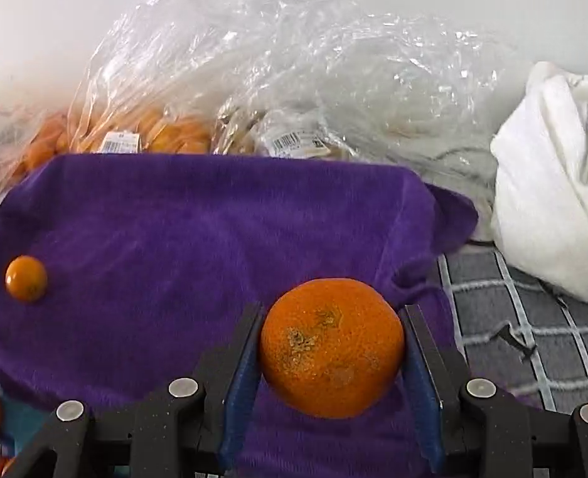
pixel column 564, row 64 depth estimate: 34.7 cm
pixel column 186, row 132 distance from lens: 35.5 cm
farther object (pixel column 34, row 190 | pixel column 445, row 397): Pixel column 34, row 190
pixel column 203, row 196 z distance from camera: 30.8 cm
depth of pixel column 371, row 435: 14.6 cm
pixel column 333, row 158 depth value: 30.8 cm
